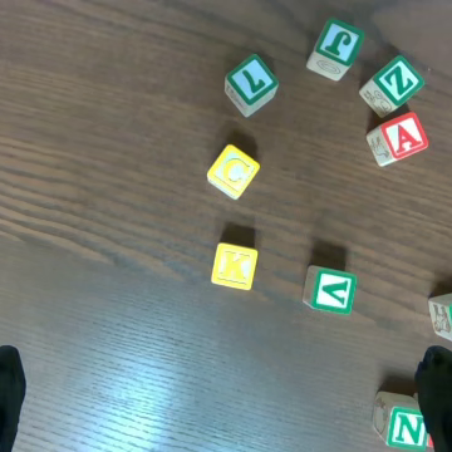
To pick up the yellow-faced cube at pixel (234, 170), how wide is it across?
3.0 cm.
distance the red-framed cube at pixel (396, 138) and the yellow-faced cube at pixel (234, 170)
12.4 cm.
